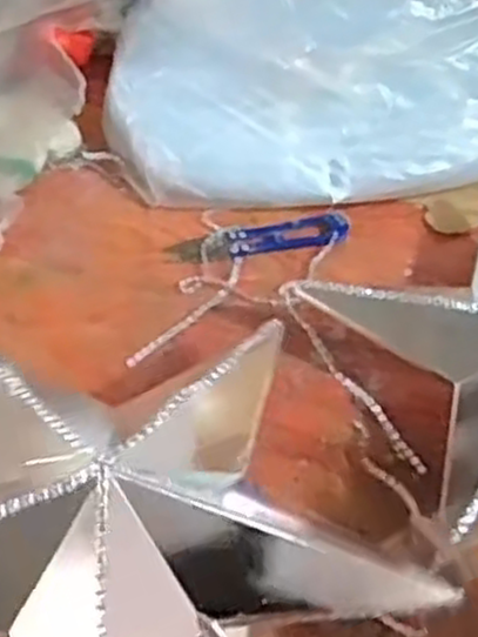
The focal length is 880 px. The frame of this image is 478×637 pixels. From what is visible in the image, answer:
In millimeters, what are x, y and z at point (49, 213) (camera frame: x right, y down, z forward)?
(-136, -76, 621)

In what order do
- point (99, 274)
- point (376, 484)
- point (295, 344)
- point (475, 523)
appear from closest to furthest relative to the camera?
1. point (475, 523)
2. point (376, 484)
3. point (295, 344)
4. point (99, 274)

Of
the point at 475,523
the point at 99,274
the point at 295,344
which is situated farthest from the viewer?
the point at 99,274

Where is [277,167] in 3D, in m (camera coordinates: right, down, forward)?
(0.026, -0.101, 0.582)

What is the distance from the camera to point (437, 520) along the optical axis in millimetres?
394

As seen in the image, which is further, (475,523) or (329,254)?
(329,254)

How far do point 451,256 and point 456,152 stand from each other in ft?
0.22

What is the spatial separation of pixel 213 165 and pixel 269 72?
0.07 m

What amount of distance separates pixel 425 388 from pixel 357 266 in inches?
4.69

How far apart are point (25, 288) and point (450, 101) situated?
0.986ft

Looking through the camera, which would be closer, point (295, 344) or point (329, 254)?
point (295, 344)

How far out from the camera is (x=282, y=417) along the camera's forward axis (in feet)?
1.61

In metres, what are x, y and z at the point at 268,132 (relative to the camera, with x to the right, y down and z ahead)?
(0.020, -0.125, 0.580)

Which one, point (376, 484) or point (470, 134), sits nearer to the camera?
point (376, 484)

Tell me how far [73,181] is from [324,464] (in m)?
0.30

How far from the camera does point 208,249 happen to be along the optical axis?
1.911 feet

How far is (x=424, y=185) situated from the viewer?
58.2 centimetres

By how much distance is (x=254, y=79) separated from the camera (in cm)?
57.8

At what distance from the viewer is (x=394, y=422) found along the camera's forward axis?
0.48 meters

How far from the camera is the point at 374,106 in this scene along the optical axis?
567mm

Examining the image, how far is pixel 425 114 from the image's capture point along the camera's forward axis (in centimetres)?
56.5

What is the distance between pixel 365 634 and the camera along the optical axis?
40.6cm

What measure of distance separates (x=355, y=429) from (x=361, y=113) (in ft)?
0.70
